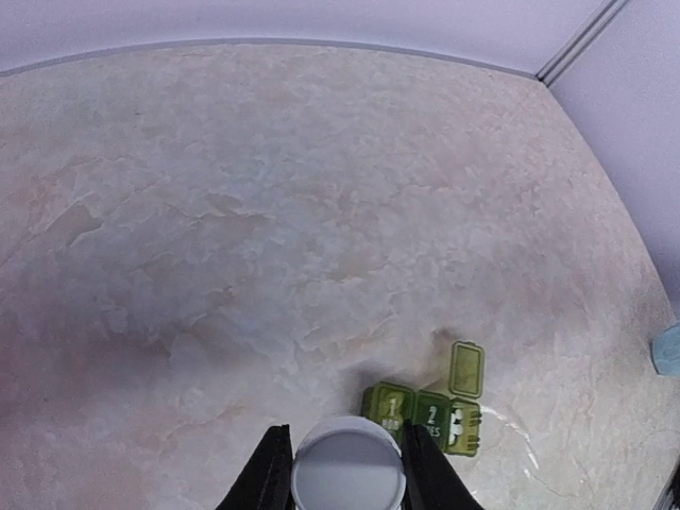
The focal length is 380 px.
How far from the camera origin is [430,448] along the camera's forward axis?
7.7cm

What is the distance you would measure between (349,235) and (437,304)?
0.090 metres

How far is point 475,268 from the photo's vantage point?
1.078 feet

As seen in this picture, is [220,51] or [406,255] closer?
[406,255]

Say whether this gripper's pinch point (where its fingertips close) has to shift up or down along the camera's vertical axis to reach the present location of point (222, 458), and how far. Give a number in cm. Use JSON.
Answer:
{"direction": "down", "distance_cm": 6.9}

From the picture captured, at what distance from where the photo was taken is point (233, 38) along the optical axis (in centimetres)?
37.1

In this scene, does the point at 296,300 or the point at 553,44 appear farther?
the point at 553,44

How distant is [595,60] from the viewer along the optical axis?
576 millimetres

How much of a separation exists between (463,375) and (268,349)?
0.458ft

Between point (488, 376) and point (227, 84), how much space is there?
349mm

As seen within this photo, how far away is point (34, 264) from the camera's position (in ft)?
0.635

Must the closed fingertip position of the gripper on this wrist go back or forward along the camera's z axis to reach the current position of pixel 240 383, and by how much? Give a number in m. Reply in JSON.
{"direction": "forward", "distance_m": 0.123}

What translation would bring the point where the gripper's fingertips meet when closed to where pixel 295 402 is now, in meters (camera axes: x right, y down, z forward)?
(-0.030, 0.042, 0.130)

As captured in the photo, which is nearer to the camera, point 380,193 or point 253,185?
point 253,185

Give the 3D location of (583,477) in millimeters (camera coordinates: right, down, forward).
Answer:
(241, 221, 272)

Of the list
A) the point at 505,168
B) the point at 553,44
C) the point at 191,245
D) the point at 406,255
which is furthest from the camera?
the point at 553,44

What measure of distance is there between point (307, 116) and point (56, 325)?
273 millimetres

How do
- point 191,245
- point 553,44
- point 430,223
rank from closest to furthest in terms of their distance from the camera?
point 191,245
point 430,223
point 553,44

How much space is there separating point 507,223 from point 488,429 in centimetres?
21.6

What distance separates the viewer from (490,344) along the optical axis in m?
0.298

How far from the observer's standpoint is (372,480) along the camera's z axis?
0.267ft

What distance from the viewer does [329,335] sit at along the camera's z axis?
0.827 ft

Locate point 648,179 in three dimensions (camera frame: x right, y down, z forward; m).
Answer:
(0.598, -0.149, 0.548)

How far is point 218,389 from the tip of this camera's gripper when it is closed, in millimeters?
142

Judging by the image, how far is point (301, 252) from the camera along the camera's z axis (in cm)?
27.1

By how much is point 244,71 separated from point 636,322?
589 mm

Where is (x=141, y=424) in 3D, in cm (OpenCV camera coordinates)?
(-11.7, 9.9, 18.4)
